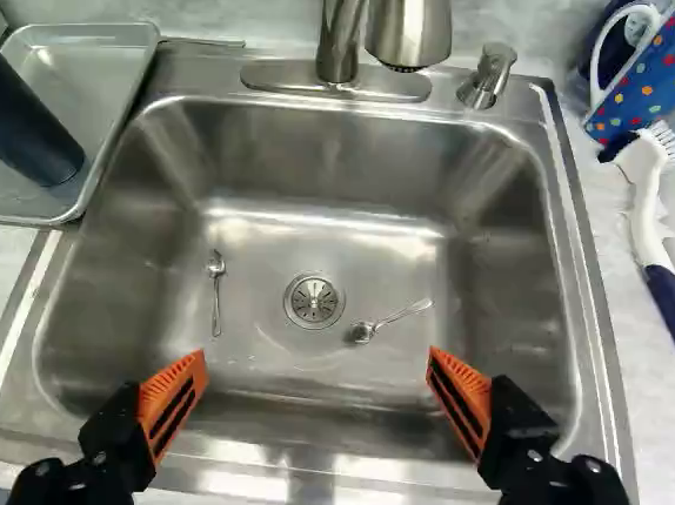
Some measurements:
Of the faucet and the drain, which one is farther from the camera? The drain.
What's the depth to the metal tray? About 288 millimeters.
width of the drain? About 107 millimeters.
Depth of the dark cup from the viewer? About 242 millimeters.
